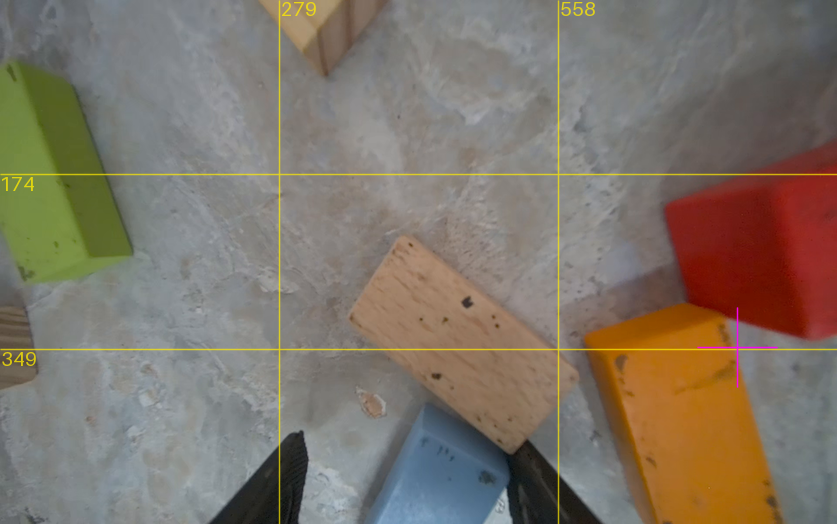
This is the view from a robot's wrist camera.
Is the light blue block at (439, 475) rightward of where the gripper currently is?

yes

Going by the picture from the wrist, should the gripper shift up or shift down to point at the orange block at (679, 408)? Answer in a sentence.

Nudge it up.

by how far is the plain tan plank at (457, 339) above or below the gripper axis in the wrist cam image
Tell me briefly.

3.7 centimeters up relative to the gripper axis.

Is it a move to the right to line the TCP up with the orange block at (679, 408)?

yes

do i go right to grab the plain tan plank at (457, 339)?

yes

